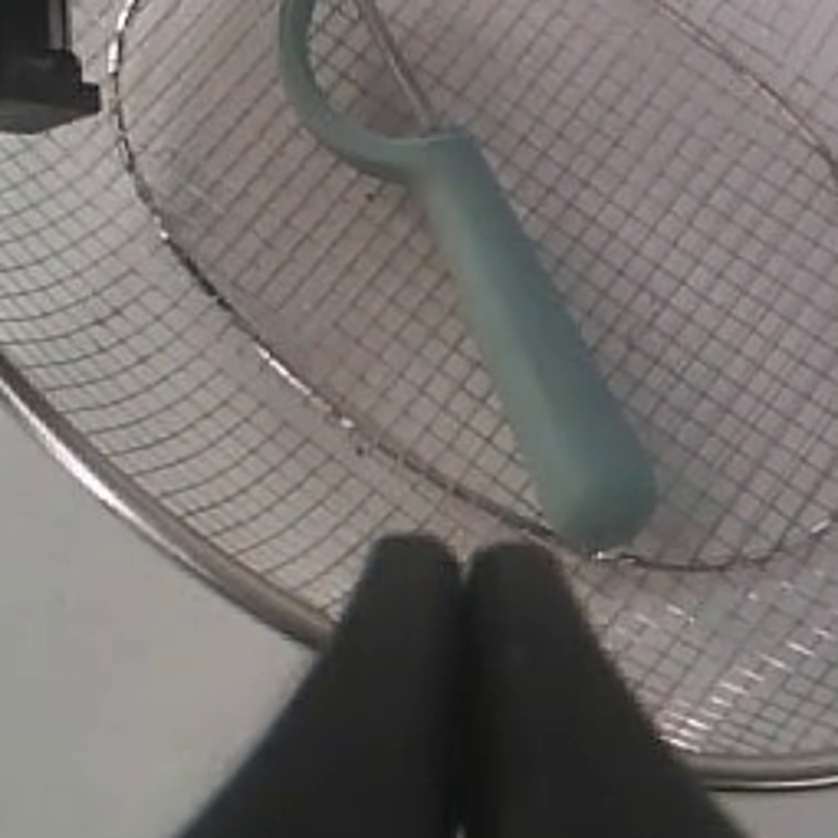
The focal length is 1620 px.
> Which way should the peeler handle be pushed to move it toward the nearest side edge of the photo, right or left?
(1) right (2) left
1
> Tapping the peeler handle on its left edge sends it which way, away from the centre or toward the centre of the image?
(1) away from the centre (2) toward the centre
1
